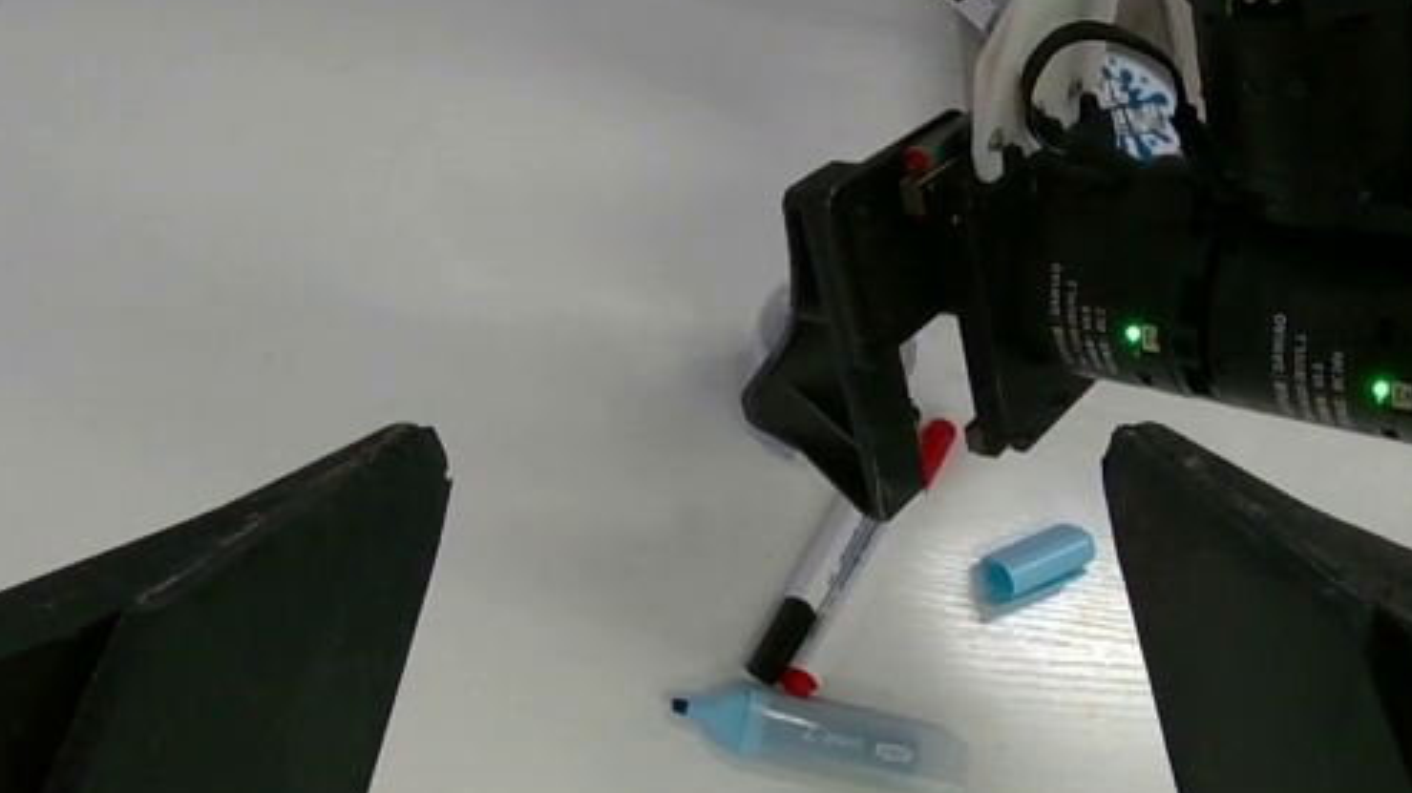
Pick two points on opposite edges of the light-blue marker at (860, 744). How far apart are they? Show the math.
True span ≈ 10.3 cm
Edges: (670, 709), (966, 764)
Span in the image = sqrt((966 - 670)^2 + (764 - 709)^2) = 301 px
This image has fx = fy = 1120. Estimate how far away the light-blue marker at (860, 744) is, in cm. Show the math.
Distance from the camera = focal length * true span / span in the image = 1120 * 10.3 / 301 = 38.3 cm
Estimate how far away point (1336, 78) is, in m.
0.205
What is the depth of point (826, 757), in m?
0.373
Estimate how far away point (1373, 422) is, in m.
0.242
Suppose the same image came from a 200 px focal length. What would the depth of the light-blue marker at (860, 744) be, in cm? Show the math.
Distance from the camera = focal length * true span / span in the image = 200 * 10.3 / 301 = 6.8 cm
